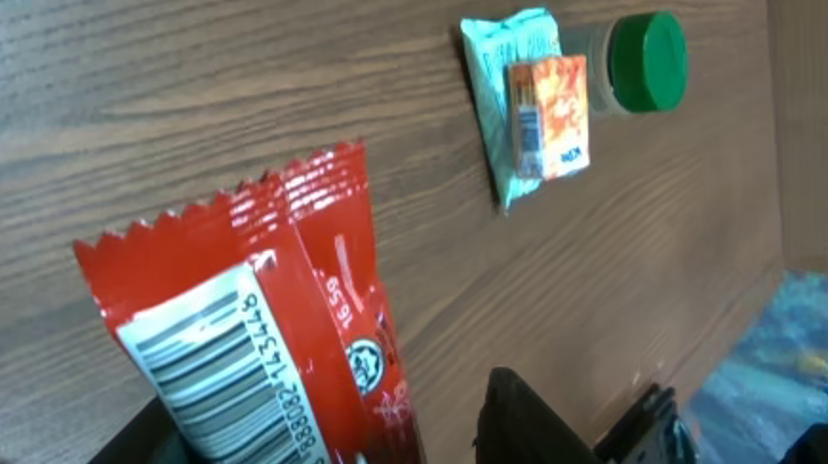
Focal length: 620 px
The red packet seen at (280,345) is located 1 in from the end effector's fingertips.
